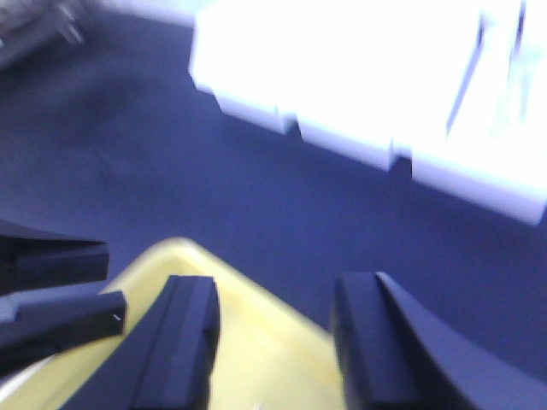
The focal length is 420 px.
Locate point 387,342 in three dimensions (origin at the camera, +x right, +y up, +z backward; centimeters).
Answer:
(2.4, -3.2, -9.0)

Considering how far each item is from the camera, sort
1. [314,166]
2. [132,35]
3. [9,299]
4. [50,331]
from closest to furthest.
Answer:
1. [50,331]
2. [9,299]
3. [314,166]
4. [132,35]

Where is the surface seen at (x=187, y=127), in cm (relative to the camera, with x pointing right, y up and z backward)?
(-13.0, 9.7, -63.7)

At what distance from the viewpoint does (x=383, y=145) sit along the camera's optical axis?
0.444m

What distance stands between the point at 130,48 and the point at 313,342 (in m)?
0.747

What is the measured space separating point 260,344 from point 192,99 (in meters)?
0.438

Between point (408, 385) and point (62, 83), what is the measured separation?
0.884m

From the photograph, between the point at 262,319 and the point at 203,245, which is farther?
the point at 203,245

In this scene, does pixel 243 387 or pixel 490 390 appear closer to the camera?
pixel 490 390

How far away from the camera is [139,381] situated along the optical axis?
0.237 feet

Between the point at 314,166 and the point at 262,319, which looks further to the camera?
the point at 314,166

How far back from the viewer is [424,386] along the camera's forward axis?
75 mm

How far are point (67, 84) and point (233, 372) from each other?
674 millimetres

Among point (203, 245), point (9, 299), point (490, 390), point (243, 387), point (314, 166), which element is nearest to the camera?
point (490, 390)

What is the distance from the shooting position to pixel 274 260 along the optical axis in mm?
439

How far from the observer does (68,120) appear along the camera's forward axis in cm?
71.4

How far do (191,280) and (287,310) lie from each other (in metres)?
0.309

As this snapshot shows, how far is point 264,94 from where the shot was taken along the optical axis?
1.745 feet

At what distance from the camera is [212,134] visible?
0.613 metres

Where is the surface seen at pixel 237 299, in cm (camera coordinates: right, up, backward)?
(-3.4, -10.0, -39.2)

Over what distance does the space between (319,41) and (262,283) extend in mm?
304

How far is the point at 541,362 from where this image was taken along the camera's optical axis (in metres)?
0.328

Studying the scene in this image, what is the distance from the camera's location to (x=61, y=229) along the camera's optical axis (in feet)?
1.743
